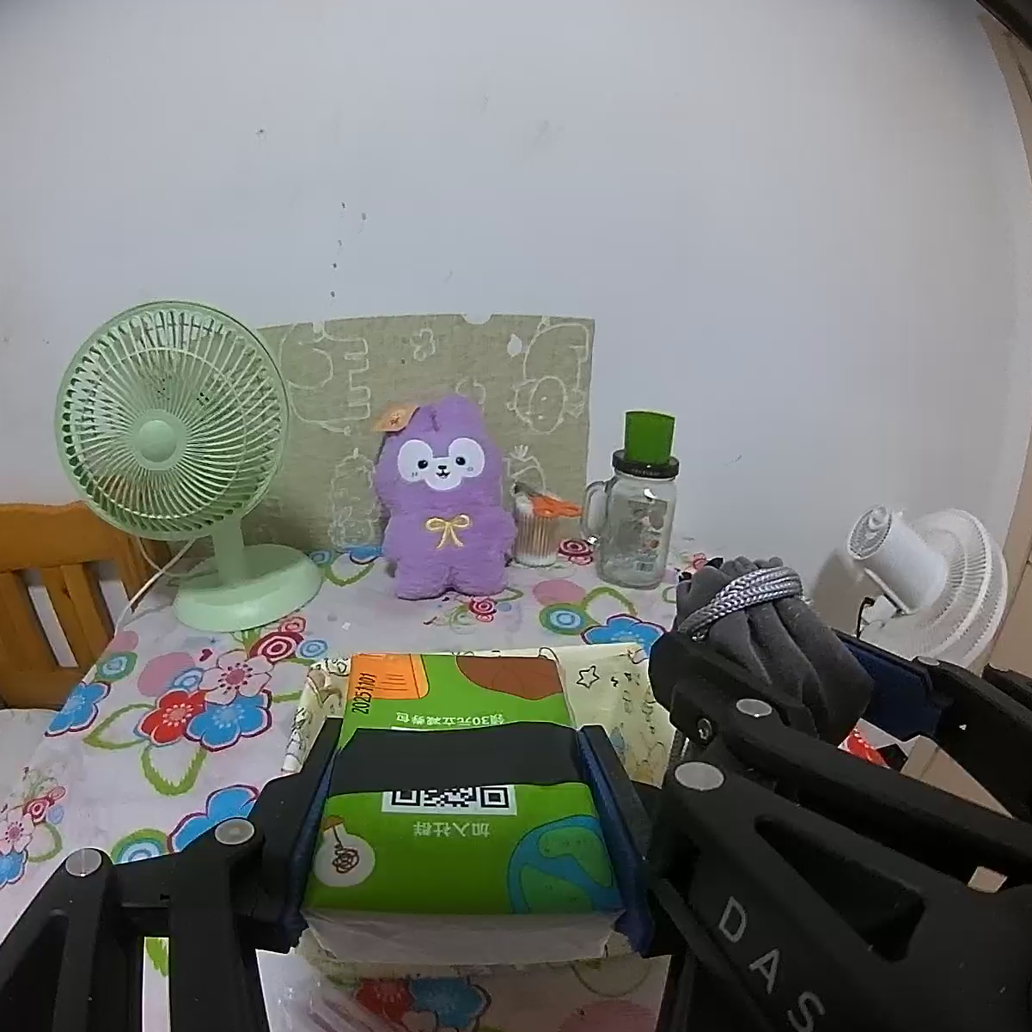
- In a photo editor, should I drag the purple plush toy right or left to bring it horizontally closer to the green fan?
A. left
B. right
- A
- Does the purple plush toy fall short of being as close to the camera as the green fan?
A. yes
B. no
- A
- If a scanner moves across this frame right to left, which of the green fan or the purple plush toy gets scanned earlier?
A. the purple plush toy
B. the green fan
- A
